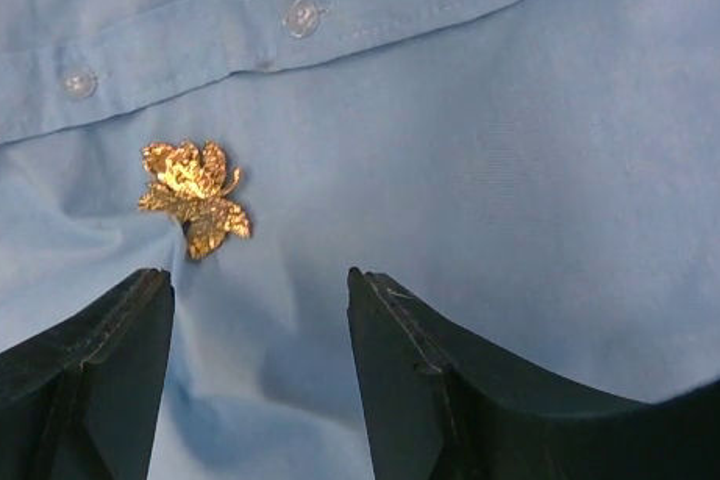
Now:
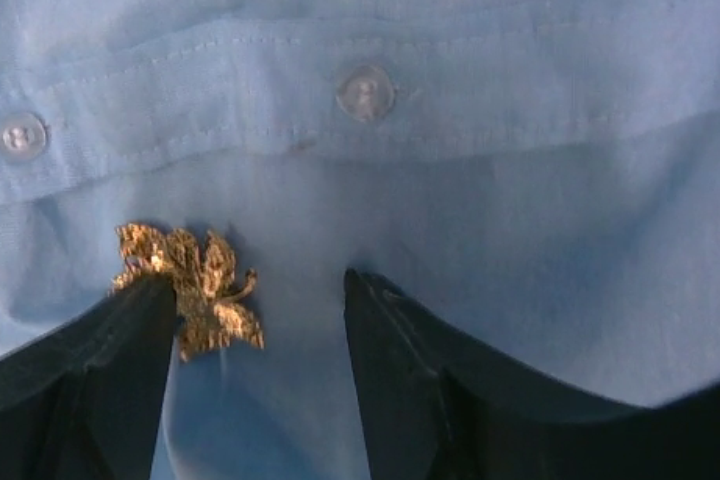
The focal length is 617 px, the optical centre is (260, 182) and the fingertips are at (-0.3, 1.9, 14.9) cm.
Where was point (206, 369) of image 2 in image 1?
[208, 266]
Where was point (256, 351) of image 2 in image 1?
[245, 239]
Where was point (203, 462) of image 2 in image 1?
[211, 342]
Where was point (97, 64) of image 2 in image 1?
[130, 24]
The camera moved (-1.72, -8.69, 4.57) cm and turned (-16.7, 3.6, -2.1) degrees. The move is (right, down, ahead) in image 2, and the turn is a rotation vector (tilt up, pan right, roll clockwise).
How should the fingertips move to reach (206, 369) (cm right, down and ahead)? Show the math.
In image 1: (208, 266)
Lens distortion: small
Without the rotation = (208, 266) rotated by (16.7, -3.6, 2.1) degrees = (168, 82)
Shift in y = 82 - 369 = -287 px
Pixels from centre = 82 - 182 = -100 px
Depth = (focal length * move down - pixels from centre * move ahead) / shift = (617 * (-8.69) - (-100) * 4.57) / (-287) = (-5361.73 - (-457)) / (-287) = -4904.73 / (-287) = 17.1 cm
Right of the camera = (x - centre x) * depth / focal length = (206 - 260) * 17.1 / 617 = -1.5 cm
Down from the camera = (y - centre y) * depth / focal length = (369 - 182) * 17.1 / 617 = 5.2 cm
From the fingertips = (right, down, depth) - fingertips = (-1.5, 5.2, 17.1) - (-0.3, 1.9, 14.9) = (-1.2, 3.3, 2.2) cm
If I closed now, would that point be between the fingertips? no
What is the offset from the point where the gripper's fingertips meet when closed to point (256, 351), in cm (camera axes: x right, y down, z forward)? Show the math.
In image 1: (245, 239)
Lens distortion: small
Without the rotation = (245, 239) rotated by (16.7, -3.6, 2.1) degrees = (207, 56)
Shift in y = 56 - 351 = -295 px
Pixels from centre = 56 - 182 = -126 px
Depth = (focal length * move down - pixels from centre * move ahead) / shift = (617 * (-8.69) - (-126) * 4.57) / (-295) = (-5361.73 - (-575.82)) / (-295) = -4785.91 / (-295) = 16.2 cm
Right of the camera = (x - centre x) * depth / focal length = (256 - 260) * 16.2 / 617 = -0.1 cm
Down from the camera = (y - centre y) * depth / focal length = (351 - 182) * 16.2 / 617 = 4.4 cm
From the fingertips = (right, down, depth) - fingertips = (-0.1, 4.4, 16.2) - (-0.3, 1.9, 14.9) = (0.2, 2.5, 1.3) cm
If I closed now, would that point be between the fingertips? no
